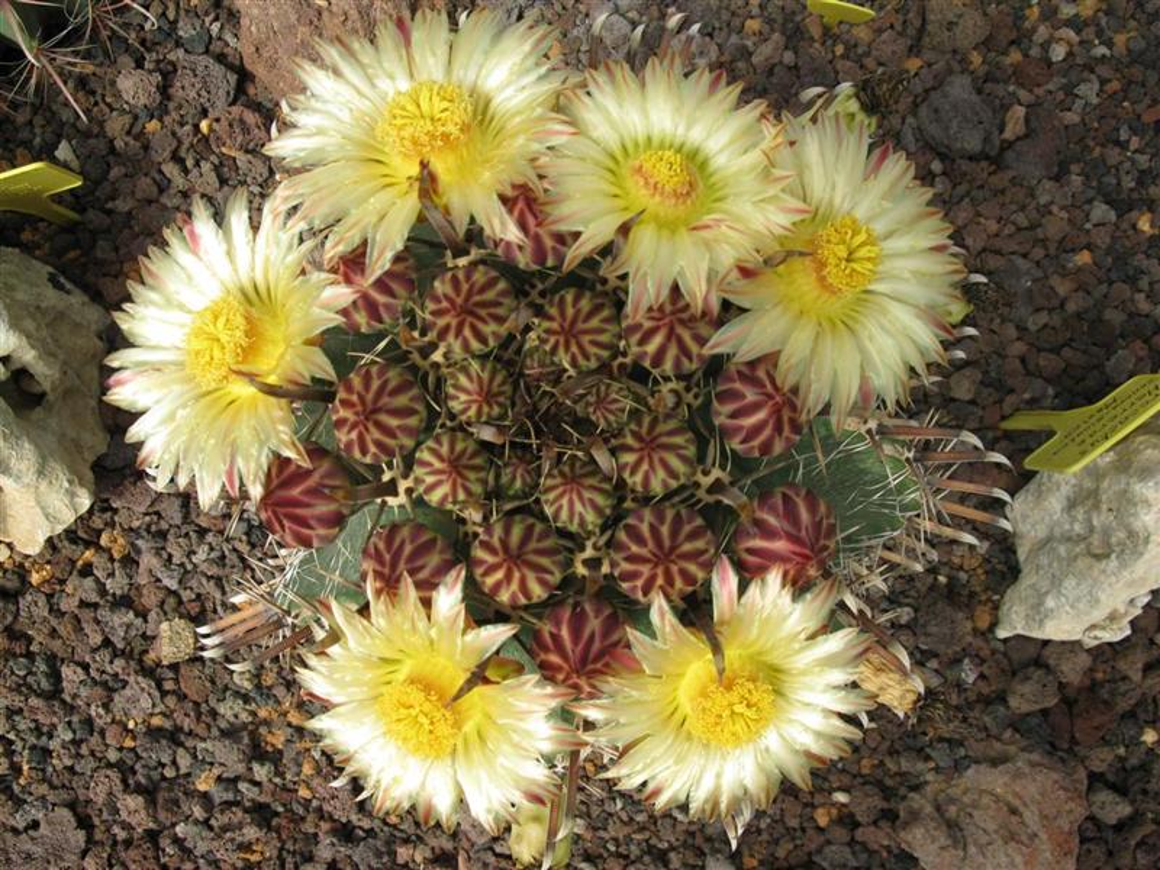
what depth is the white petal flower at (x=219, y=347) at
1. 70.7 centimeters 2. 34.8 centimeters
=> 2. 34.8 centimeters
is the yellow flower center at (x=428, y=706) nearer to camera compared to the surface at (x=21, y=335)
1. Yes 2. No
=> 1. Yes
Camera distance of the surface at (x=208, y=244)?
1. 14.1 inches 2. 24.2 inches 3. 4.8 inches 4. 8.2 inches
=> 1. 14.1 inches
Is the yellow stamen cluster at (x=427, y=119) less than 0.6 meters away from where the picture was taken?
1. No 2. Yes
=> 2. Yes
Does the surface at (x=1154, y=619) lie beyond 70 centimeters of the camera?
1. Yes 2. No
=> 2. No
